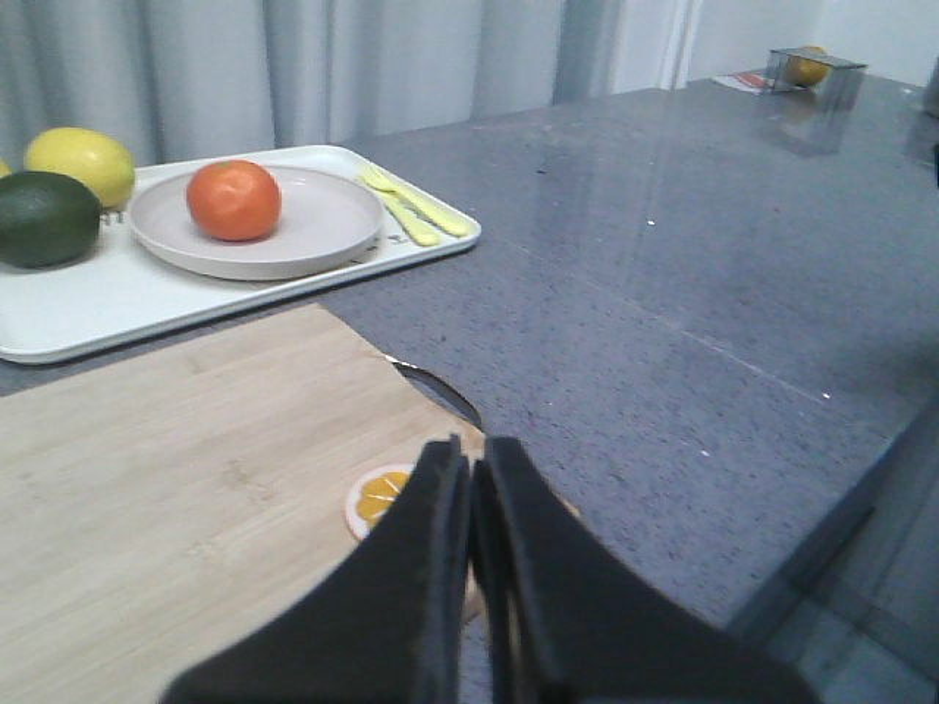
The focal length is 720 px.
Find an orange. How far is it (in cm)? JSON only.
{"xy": [232, 197], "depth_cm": 54.6}
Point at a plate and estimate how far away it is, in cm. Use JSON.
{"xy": [330, 216], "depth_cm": 64.5}
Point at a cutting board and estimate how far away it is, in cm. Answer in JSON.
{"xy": [178, 477], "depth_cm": 34.4}
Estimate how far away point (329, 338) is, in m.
0.456
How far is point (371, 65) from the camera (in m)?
0.858
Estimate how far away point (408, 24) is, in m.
0.875
